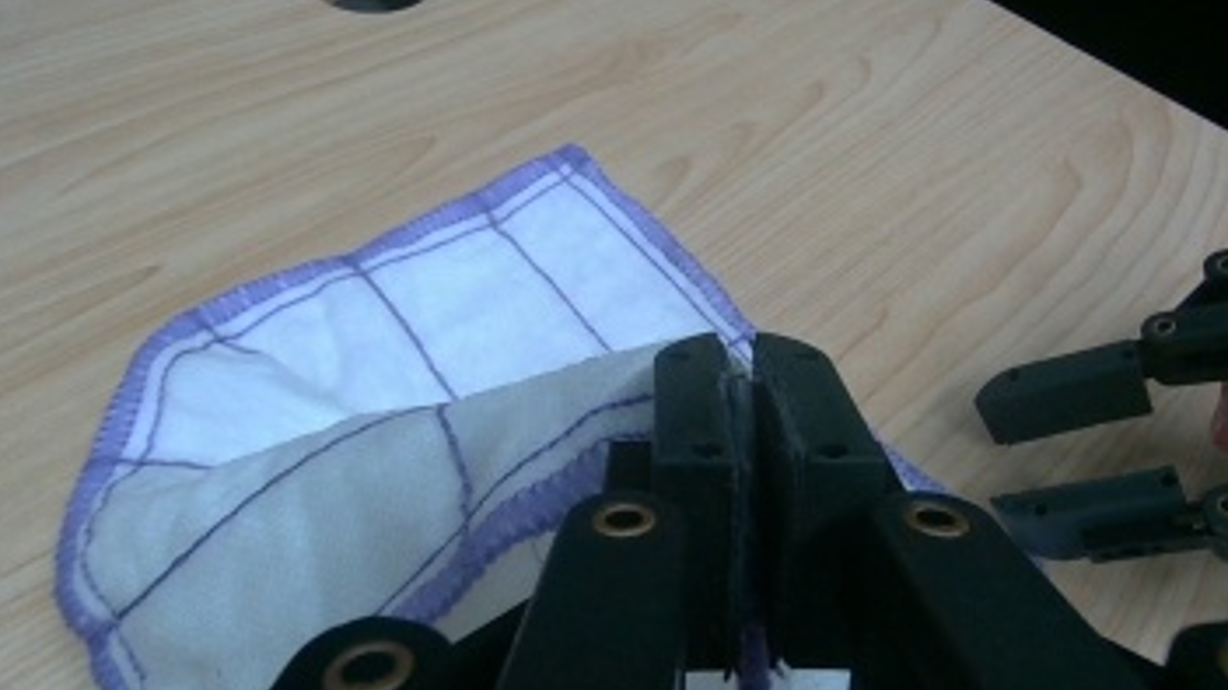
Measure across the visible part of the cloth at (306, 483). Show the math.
Physical size: about 18.5 cm
Edges: (72, 623), (689, 256)
Apparent size = sqrt((689 - 72)^2 + (623 - 256)^2) = 718 px
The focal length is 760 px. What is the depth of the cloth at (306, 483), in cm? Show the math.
Depth = focal length * physical size / apparent size = 760 * 18.5 / 718 = 19.6 cm
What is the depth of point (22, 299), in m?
0.211
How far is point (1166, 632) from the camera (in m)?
0.196
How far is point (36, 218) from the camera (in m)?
0.229
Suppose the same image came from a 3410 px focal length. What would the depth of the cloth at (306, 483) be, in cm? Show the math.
Depth = focal length * physical size / apparent size = 3410 * 18.5 / 718 = 87.9 cm
